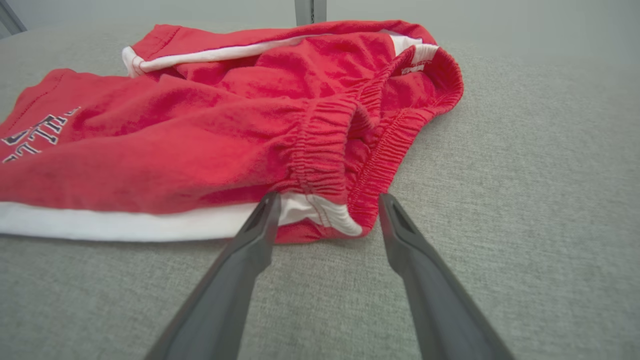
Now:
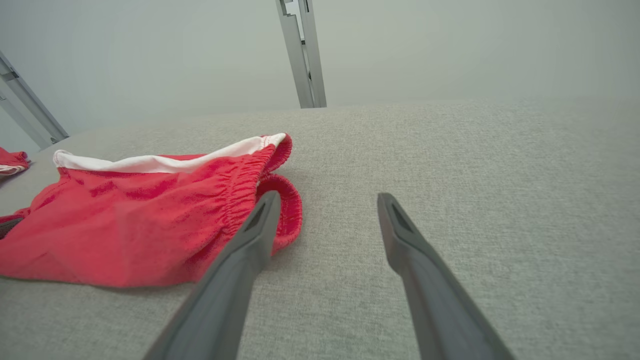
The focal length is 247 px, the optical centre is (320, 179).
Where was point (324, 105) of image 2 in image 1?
hidden
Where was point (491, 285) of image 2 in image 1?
[480, 194]
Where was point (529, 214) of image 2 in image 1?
[526, 141]
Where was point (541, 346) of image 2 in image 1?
[521, 250]
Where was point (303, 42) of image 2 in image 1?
out of view
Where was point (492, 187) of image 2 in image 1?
[493, 114]
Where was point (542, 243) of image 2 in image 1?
[534, 166]
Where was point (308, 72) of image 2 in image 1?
out of view
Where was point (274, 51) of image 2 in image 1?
out of view
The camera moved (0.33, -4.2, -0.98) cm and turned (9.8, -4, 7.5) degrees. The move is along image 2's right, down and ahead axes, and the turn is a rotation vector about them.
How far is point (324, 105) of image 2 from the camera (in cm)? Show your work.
Match in image 1: hidden, so can't triangulate
Estimated depth ≈ 68.2 cm
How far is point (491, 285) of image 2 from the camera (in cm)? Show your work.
Match in image 1: (480, 194)
Lens distortion: small
Corrected for the turn = (480, 194) rotated by (-9.8, 4, -7.5) degrees = (513, 215)
Disparity in y = 215 − 285 = -70 px
Pixels from centre = 215 − 179 = 36 px
Depth = (focal length × move down − pixels from centre × move ahead) ÷ disparity = (247 × (-4.2) − 36 × (-0.98)) ÷ (-70) = (-1037.4 − (-35.28)) ÷ (-70) = -1002.12 ÷ (-70) = 14.3 cm
